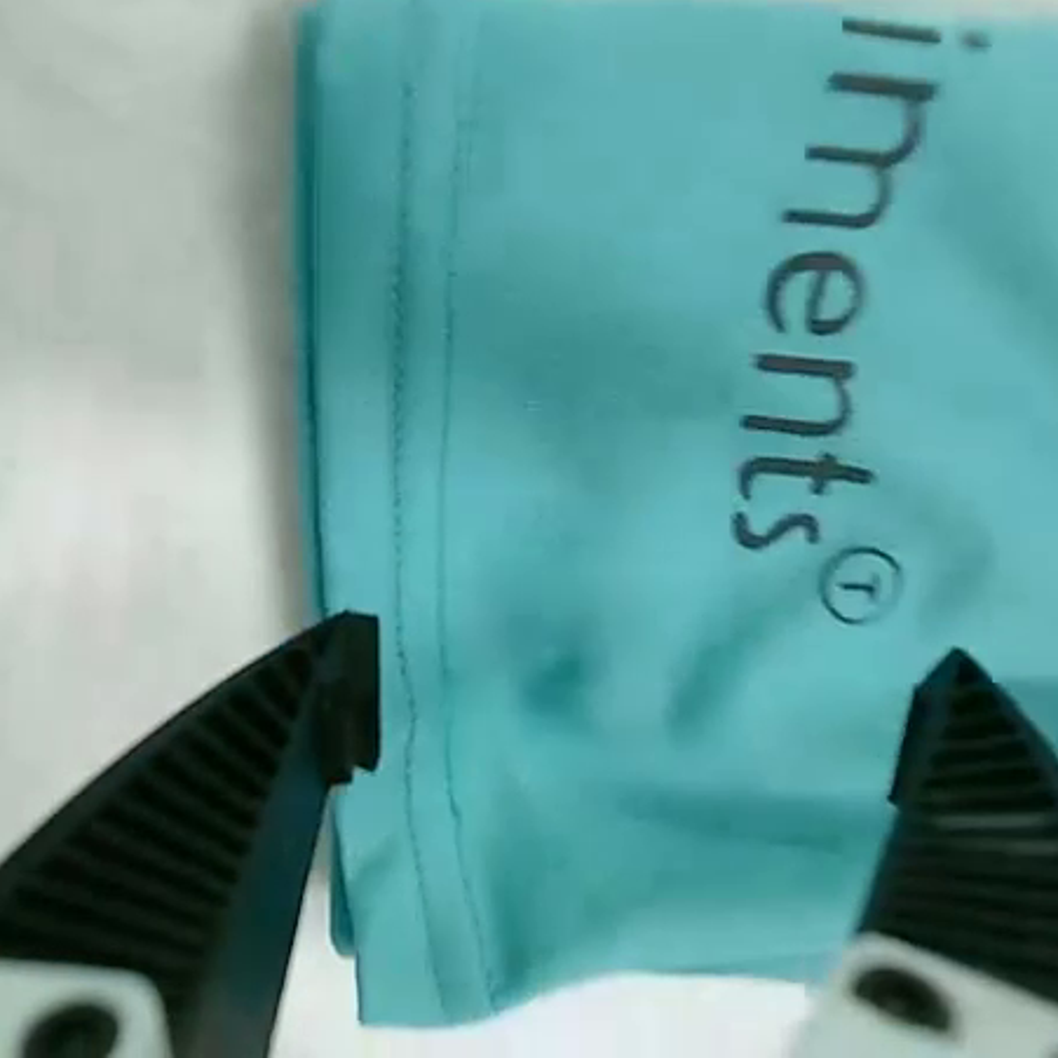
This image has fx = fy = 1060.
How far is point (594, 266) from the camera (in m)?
0.142
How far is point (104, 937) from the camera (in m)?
0.082
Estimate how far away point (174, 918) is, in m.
0.084
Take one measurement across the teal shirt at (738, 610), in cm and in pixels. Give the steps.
Real span ≈ 15.2 cm
Opposite edges: (738, 3), (738, 974)
Span in the image = 974 − 3 = 971 px
